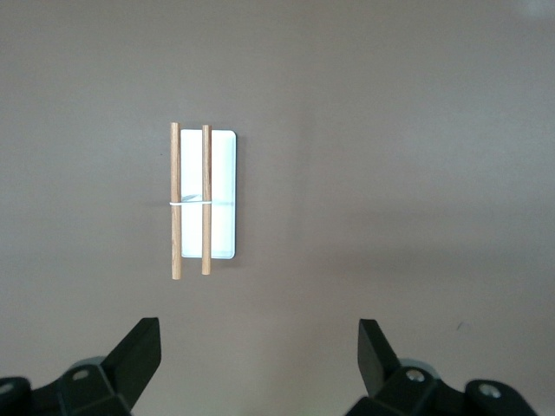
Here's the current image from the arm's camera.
What's the camera's distance to the point at <474, 72>? Tell me briefly. -> Around 600 mm.
how far between the point at <423, 282> and the point at <418, 158>
Tell me briefly. -> They're about 240 mm apart.
Please report the distance between the lens and the point at <418, 158>. Tell me briefly. -> Somewhere near 620 mm.
From this vantage point, how far off is the point at <359, 55>? Tell me briefly. -> Somewhere near 602 mm.
I'd like the distance from the camera to the point at <370, 122>. Tell me briefly. -> I'd estimate 615 mm.
Does the point at <103, 191> fall at a range of less than 400 mm from the camera? Write 1 for yes and 0 for no. -> 0
